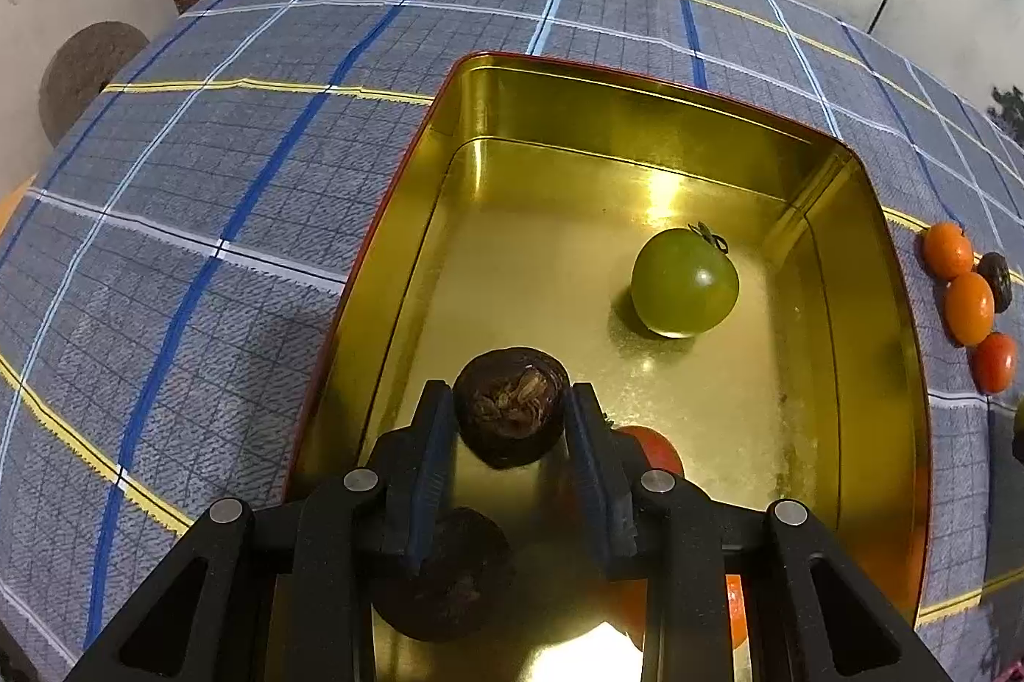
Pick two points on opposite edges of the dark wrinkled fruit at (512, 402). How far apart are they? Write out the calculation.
Real size ≈ 3.4 cm
Opposite edges: (505, 349), (522, 465)
Apparent size = √((522 - 505)² + (465 - 349)²) = 117 px
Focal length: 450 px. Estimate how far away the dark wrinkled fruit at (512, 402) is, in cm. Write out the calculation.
Depth = focal length · real size / apparent size = 450 · 3.4 / 117 = 13.1 cm
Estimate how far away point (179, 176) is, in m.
0.188
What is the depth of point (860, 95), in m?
0.263
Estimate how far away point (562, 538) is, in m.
0.122
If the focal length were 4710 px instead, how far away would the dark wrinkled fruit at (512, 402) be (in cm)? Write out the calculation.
Depth = focal length · real size / apparent size = 4710 · 3.4 / 117 = 136.9 cm
